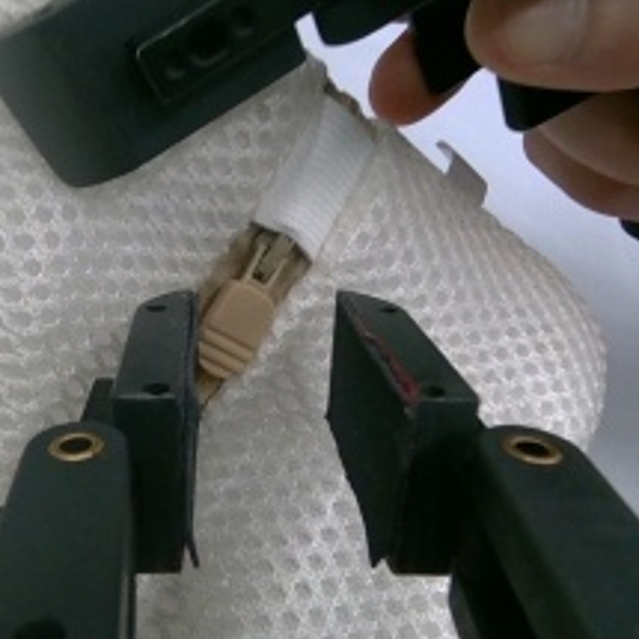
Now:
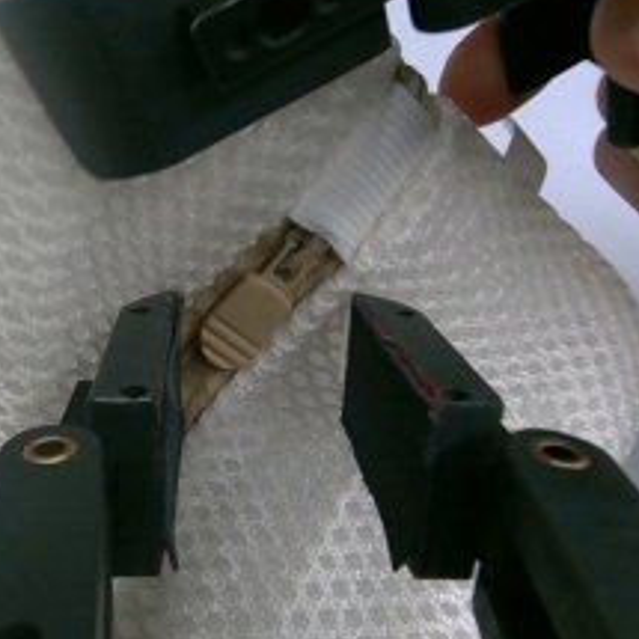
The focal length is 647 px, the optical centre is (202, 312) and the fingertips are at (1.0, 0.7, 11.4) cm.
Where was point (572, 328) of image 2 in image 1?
[528, 317]
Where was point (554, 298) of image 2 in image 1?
[509, 289]
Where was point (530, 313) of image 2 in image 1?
[490, 302]
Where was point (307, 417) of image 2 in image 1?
[292, 421]
